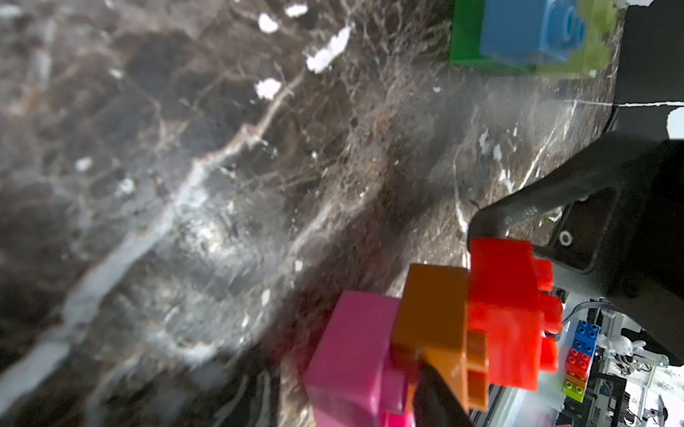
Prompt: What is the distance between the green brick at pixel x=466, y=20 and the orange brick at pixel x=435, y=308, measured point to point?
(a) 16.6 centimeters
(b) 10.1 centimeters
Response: b

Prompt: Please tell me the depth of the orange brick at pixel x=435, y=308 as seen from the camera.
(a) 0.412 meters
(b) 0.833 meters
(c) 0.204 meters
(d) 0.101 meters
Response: d

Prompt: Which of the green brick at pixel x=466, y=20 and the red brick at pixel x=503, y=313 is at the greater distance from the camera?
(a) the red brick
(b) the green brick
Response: b

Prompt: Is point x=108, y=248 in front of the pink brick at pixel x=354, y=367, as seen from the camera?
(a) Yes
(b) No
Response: a

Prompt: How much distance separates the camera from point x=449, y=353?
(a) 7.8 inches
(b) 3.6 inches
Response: b

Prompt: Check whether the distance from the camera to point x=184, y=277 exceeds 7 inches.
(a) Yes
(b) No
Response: b

